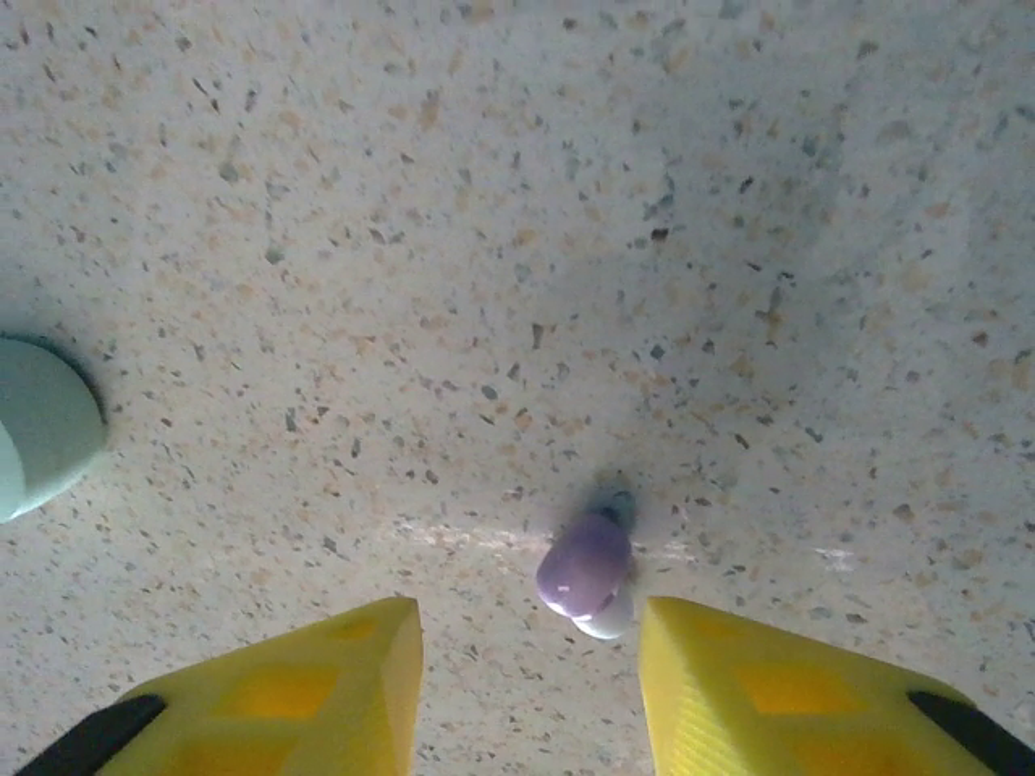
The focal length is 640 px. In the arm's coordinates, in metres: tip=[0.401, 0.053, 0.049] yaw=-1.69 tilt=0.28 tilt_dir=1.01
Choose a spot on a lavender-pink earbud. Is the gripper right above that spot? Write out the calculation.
Lavender-pink earbud: at (586, 573)
Going straight down, the gripper lands at: (571, 513)
Gap right in the image ≈ 0.004 m
Gap up in the image ≈ -0.009 m
Image right, in the arm's axes = (cos(yaw), sin(yaw)) = (cos(-1.69), sin(-1.69)) = (-0.119, -0.993)
Image up, in the arm's axes = (-sin(yaw), cos(yaw)) = (0.993, -0.119)
Move = gap right · image right + gap up · image up = 0.004 · (-0.119, -0.993) + (-0.009) · (0.993, -0.119) = (-0.009, -0.003) m
Goal = tip + move = (0.401, 0.053) + (-0.009, -0.003) = (0.392, 0.050) m
Length of the move = √((-0.009)² + (-0.003)²) = 0.009 m
Lined up (within 0.02 m)? 0.009 < 0.02, so yes
